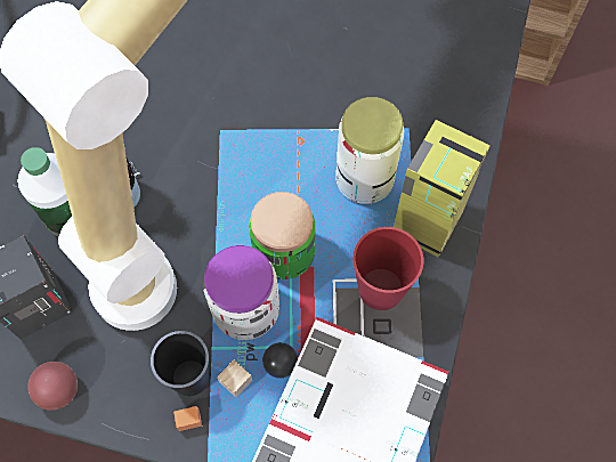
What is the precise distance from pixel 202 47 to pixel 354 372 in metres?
0.534

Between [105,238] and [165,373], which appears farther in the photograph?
[165,373]

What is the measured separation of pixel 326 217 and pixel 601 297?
1038 mm

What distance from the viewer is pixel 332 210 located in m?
1.111

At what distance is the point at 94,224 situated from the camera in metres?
0.822

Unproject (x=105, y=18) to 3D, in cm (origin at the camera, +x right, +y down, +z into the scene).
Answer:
(-16.0, -16.8, 66.1)

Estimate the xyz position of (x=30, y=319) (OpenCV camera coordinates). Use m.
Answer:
(-0.335, 0.107, 1.011)

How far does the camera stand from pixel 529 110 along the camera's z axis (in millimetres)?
2097

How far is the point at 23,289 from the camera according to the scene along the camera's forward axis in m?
0.943

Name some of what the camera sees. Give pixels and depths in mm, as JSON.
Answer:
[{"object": "ball", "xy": [280, 359], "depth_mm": 990}, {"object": "box", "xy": [439, 185], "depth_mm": 919}, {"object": "cup", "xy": [181, 363], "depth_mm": 1028}]

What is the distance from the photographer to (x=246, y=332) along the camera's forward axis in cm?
100.7

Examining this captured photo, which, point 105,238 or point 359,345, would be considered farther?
point 359,345

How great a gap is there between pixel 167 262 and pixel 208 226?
85mm

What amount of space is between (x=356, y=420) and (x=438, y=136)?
332 millimetres

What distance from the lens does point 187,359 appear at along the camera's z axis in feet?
3.364

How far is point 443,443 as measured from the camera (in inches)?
70.15

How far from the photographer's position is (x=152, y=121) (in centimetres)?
116.4
